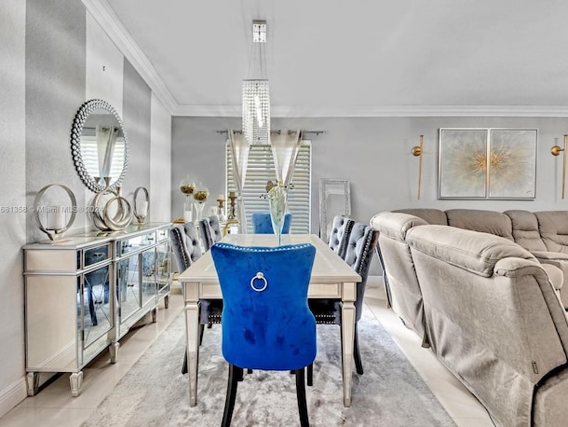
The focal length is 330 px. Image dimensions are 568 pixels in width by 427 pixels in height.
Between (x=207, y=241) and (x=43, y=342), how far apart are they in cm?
124

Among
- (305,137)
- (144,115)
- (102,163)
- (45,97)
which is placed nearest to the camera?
(45,97)

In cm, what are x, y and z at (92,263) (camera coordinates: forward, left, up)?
(206, 119, -31)

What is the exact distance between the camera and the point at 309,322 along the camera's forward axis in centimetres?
153

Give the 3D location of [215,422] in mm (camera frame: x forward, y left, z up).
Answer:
(1705, 349, -1064)

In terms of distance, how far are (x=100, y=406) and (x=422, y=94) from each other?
4402 mm

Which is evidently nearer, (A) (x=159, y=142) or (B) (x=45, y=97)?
(B) (x=45, y=97)

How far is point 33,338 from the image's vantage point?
1.86 meters

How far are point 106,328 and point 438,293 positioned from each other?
218 centimetres

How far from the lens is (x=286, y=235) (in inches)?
124

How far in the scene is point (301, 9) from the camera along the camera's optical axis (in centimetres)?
237

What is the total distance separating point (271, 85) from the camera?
3849 millimetres

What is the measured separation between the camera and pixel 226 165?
478 centimetres

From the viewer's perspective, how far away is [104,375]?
7.07ft

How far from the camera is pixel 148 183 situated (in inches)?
149

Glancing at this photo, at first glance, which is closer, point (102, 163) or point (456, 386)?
point (456, 386)

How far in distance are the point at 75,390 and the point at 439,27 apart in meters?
3.51

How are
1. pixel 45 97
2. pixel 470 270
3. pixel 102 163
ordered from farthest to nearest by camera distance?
pixel 102 163 > pixel 45 97 > pixel 470 270

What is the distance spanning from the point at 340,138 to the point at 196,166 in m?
2.09

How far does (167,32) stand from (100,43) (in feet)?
1.73

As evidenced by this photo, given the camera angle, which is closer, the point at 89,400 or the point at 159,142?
the point at 89,400

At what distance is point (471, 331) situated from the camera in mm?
1782

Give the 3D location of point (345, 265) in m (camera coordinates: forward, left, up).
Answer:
(1.98, -0.37, -0.31)
